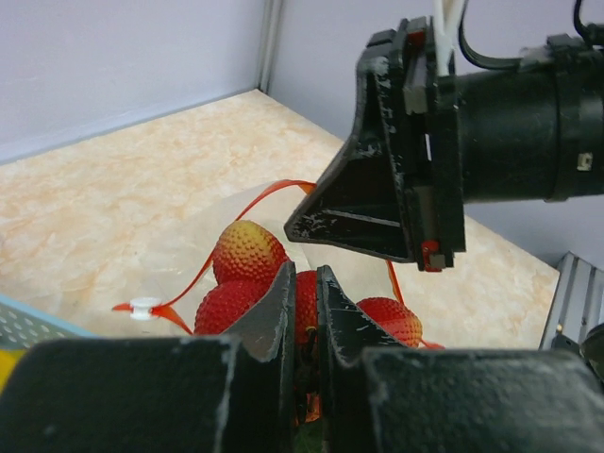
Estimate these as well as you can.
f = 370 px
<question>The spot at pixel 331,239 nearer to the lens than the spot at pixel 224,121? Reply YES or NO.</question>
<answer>YES</answer>
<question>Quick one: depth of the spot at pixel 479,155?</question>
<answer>5.5 inches</answer>
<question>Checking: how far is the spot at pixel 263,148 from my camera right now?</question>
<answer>26.5 inches</answer>
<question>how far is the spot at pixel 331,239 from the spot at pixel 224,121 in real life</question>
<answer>22.5 inches</answer>
